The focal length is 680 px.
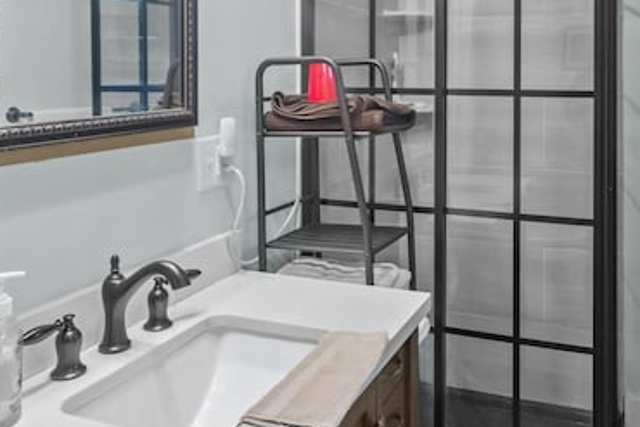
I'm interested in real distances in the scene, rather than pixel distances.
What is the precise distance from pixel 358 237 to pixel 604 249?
0.68 m

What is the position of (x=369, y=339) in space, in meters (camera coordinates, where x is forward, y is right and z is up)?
(1.28, 0.09, -0.24)

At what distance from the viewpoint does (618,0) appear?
1.87m

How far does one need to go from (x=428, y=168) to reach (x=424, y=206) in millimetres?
113

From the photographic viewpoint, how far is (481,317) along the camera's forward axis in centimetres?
196

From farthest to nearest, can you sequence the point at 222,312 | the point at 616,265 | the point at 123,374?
the point at 616,265 → the point at 222,312 → the point at 123,374

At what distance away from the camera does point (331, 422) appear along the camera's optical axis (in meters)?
0.98

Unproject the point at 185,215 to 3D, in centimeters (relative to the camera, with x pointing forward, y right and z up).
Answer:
(164, -31, -1)

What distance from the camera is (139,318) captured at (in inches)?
58.0

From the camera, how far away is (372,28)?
2.06 metres

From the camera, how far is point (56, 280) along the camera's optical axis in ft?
4.22

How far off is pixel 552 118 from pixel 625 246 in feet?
3.44

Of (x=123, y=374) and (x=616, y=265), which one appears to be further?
(x=616, y=265)

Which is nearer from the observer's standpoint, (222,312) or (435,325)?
(222,312)

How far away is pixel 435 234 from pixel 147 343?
95 cm

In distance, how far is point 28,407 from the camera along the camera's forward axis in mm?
1091

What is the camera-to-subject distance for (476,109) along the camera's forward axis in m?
1.92

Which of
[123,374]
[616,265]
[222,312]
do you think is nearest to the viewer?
[123,374]

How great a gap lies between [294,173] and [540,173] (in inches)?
29.4

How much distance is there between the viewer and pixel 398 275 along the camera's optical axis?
1.87m

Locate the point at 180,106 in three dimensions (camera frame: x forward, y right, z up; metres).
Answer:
(1.58, -0.31, 0.24)

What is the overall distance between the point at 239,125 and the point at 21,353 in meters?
0.89
